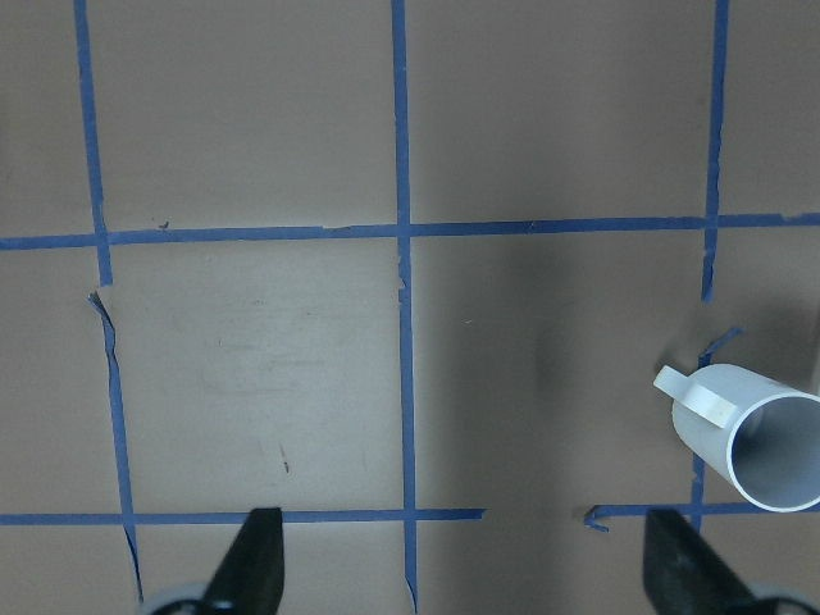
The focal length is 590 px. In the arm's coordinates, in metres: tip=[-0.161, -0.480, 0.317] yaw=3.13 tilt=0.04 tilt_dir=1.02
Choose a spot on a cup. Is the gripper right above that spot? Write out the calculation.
Cup: pixel (775, 455)
Spot straight below the gripper: (436, 327)
Error right in the picture ≈ 0.256 m
Error up in the picture ≈ -0.095 m
Picture right, in the arm's axes = (cos(yaw), sin(yaw)) = (cos(3.13), sin(3.13)) = (-1.000, 0.012)
Picture up, in the arm's axes = (-sin(yaw), cos(yaw)) = (-0.012, -1.000)
Move = error right × picture right + error up × picture up = 0.256 × (-1.000, 0.012) + (-0.095) × (-0.012, -1.000) = (-0.255, 0.098) m
Target = tip + move = (-0.161, -0.480) + (-0.255, 0.098) = (-0.416, -0.382) m
Distance to move = √((-0.255)² + 0.098²) = 0.273 m
Lined up (within 0.02 m)? 0.273 ≥ 0.02, so no
